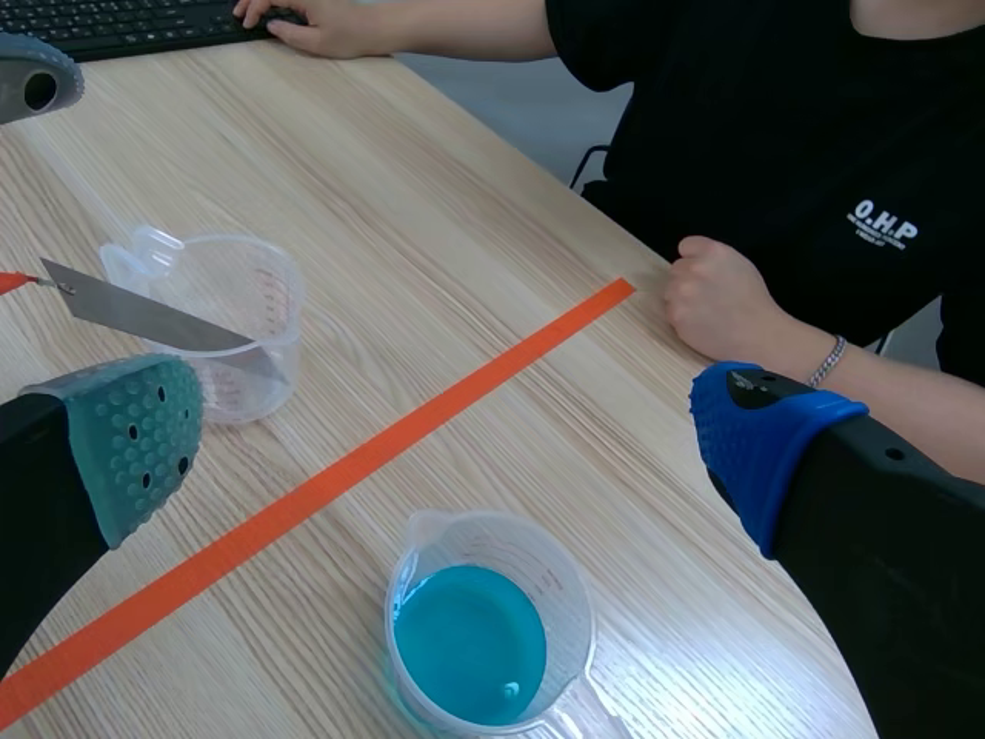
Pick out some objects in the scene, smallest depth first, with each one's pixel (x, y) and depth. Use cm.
1. orange tape strip: [46, 675]; 27.7 cm
2. clear plastic measuring cup: [567, 702]; 32.2 cm
3. clear plastic measuring cup: [245, 285]; 37.7 cm

